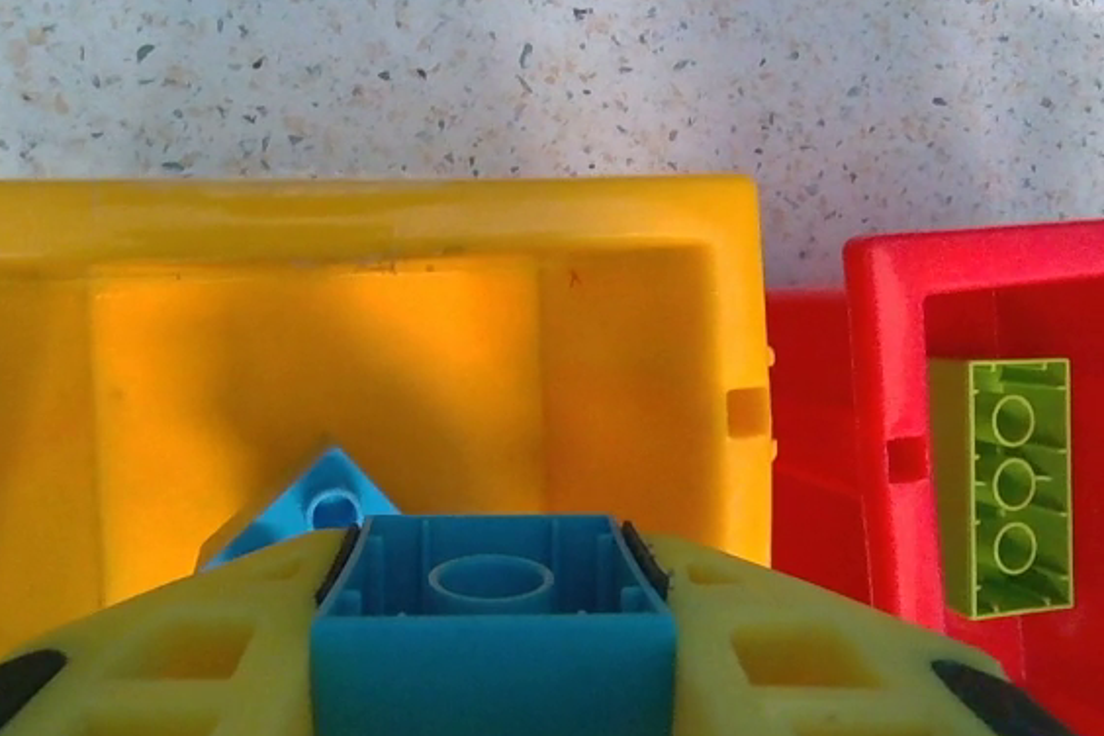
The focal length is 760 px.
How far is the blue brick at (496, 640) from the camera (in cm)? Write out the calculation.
Actual size ≈ 3.0 cm
Edges: (312, 640), (674, 640)
Size in pixels = 674 - 312 = 362 px
Distance from the camera = focal length × actual size / size in pixels = 760 × 3.0 / 362 = 6.3 cm
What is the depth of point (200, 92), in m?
0.167
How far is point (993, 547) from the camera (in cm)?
18.6
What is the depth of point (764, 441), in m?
0.110
